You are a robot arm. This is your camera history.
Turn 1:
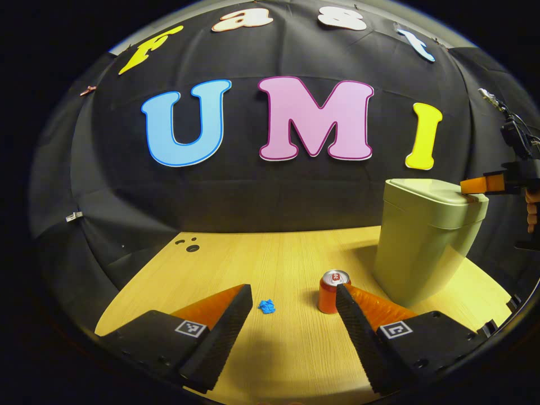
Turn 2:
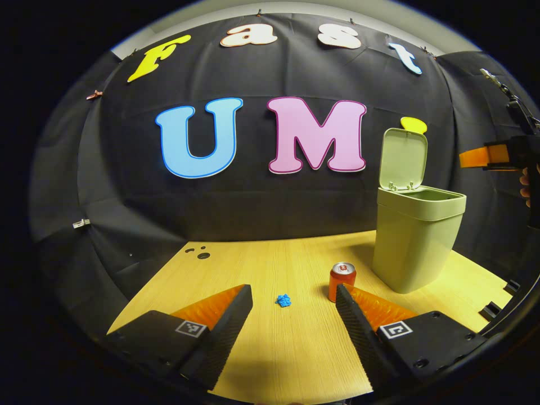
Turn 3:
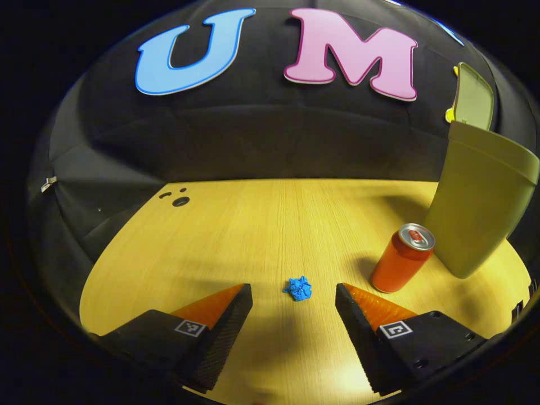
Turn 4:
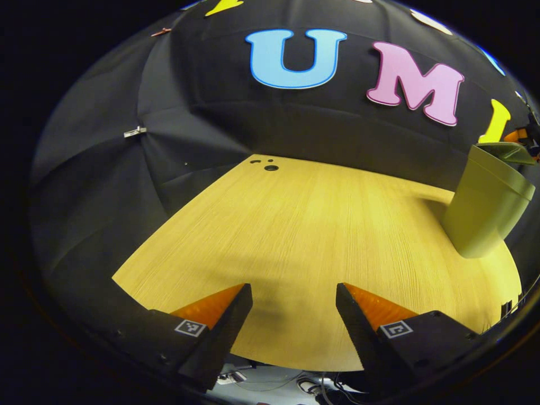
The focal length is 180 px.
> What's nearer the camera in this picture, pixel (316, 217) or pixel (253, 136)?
pixel (316, 217)
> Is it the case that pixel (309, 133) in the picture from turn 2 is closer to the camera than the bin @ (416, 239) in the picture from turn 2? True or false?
False
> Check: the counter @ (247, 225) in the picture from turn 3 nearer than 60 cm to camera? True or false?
True
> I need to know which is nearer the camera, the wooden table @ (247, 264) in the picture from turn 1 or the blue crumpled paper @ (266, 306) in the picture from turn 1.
blue crumpled paper
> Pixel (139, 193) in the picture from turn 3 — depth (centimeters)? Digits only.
53.4
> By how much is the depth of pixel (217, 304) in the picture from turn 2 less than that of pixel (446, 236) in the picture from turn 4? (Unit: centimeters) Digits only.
21.4
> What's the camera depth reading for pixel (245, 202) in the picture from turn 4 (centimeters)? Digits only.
49.3
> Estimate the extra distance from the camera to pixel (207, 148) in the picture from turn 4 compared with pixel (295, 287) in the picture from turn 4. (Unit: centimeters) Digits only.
46.0
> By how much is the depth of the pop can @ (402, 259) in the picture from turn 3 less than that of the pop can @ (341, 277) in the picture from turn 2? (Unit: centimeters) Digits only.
17.6
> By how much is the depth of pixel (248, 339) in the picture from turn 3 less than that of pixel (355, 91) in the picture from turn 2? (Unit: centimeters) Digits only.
34.5
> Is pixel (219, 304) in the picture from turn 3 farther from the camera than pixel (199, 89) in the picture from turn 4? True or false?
False
